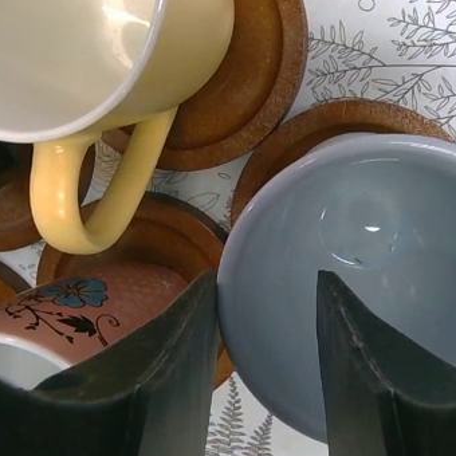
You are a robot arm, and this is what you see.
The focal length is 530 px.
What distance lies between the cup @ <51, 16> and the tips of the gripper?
It measures 119 millimeters.

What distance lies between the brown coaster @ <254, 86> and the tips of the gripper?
It measures 101 millimeters.

